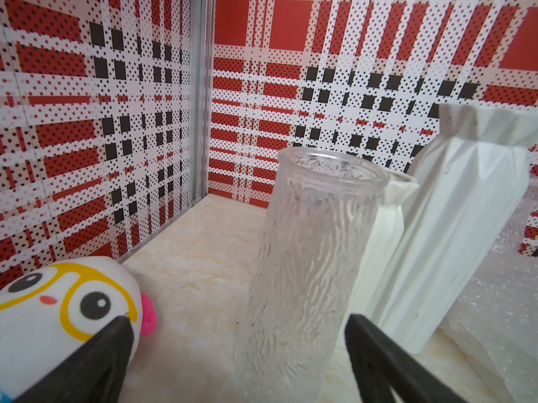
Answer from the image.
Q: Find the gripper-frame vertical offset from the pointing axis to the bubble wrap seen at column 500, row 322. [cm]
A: Move 11.8 cm down.
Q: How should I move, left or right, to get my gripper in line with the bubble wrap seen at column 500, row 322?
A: Hmm, right.
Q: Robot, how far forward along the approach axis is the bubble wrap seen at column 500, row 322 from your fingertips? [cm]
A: 8.7 cm in the pointing direction.
